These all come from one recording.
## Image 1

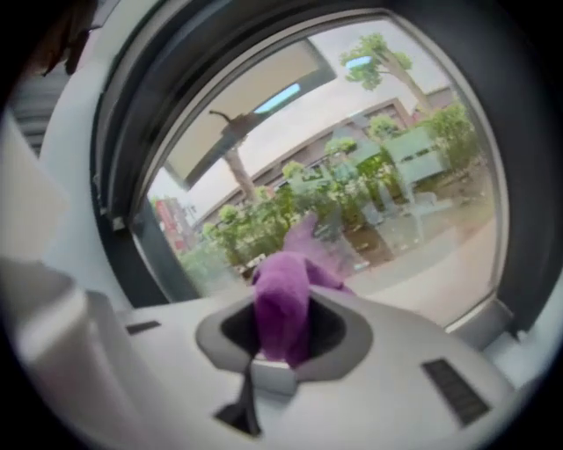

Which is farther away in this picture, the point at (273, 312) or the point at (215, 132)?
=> I think the point at (215, 132).
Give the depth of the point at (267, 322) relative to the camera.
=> I'd say 6.7 centimetres.
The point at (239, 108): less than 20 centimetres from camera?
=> no
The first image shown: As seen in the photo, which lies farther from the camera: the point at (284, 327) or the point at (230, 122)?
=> The point at (230, 122) is further.
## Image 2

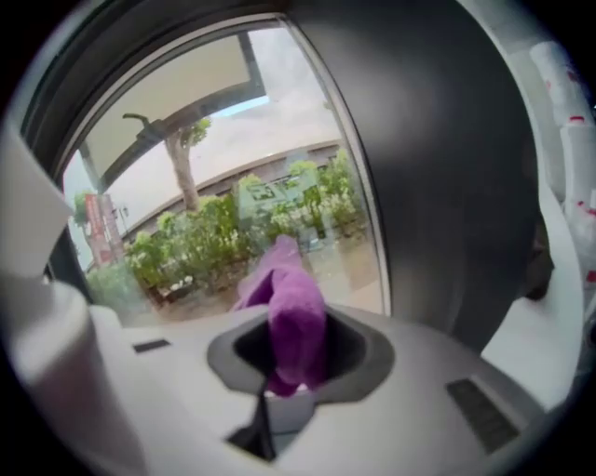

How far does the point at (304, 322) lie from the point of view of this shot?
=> Close to 7.2 centimetres.
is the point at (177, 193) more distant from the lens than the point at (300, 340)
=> yes
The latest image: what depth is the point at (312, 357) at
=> The camera is 7.6 centimetres from the point at (312, 357).
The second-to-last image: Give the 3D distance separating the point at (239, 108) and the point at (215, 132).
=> About 12.7 centimetres apart.
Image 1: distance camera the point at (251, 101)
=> I'd say 35.0 centimetres.
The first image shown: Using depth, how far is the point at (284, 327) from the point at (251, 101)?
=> approx 55.8 centimetres
